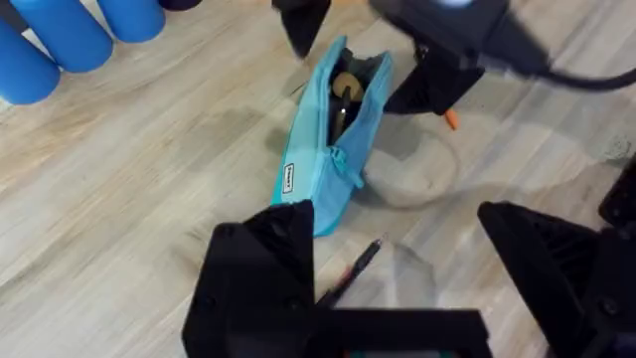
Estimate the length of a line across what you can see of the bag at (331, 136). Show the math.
True span ~ 8.9 cm
Opposite edges: (292, 125), (371, 147)
Span in the image = sqrt((371 - 292)**2 + (147 - 125)**2) = 82 px
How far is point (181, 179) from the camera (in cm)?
42.9
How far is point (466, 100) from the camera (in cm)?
49.0
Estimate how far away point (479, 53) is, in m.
0.144
